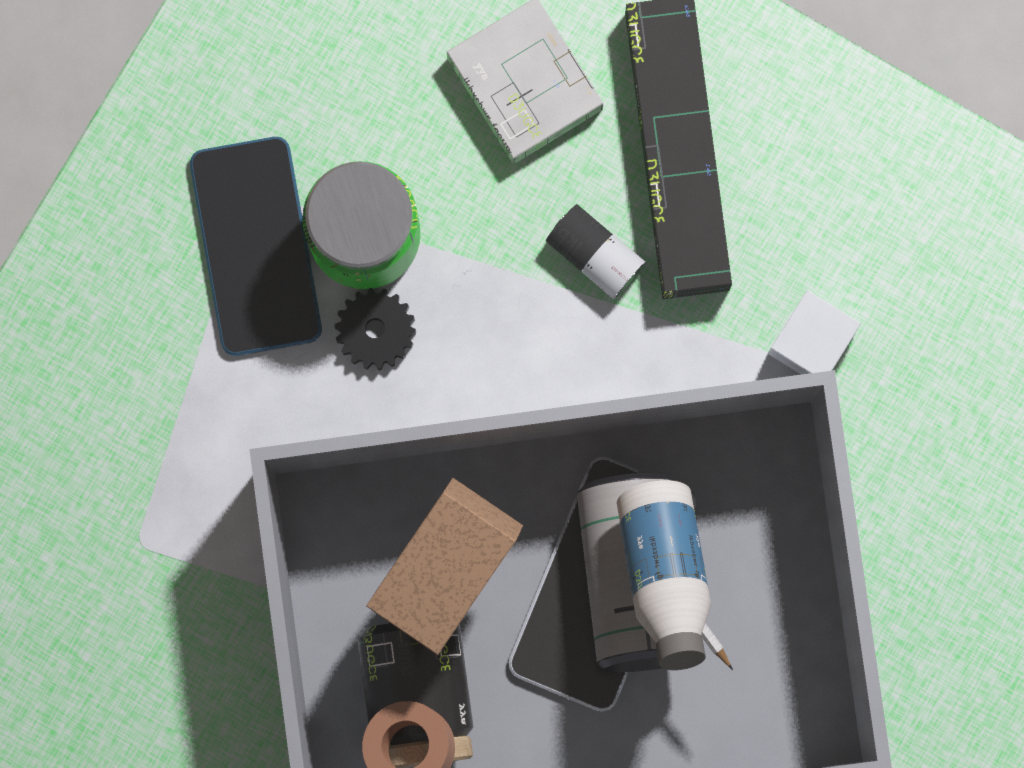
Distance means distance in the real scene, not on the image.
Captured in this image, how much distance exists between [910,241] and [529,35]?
0.959 ft

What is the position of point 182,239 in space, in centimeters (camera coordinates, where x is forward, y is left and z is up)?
(274.8, 22.3, 9.8)

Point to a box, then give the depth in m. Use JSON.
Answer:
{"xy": [678, 148], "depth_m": 2.715}

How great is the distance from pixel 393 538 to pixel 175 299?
0.219 meters

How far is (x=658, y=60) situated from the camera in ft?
8.925

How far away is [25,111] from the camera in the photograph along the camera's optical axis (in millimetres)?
3656

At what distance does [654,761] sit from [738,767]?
56 mm

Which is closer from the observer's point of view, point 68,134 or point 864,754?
point 864,754

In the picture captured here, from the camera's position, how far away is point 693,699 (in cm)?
271.3

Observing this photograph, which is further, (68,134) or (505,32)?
(68,134)

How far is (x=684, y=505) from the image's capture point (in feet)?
8.547

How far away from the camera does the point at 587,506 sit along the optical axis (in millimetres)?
2665

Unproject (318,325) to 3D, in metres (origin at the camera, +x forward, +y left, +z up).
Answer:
(2.734, 0.130, 0.039)

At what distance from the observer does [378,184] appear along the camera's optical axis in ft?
8.693

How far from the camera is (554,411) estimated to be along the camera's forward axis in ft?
8.579

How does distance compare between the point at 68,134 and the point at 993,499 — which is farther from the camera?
the point at 68,134

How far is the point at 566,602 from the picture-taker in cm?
271.1

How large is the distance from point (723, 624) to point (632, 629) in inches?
4.13
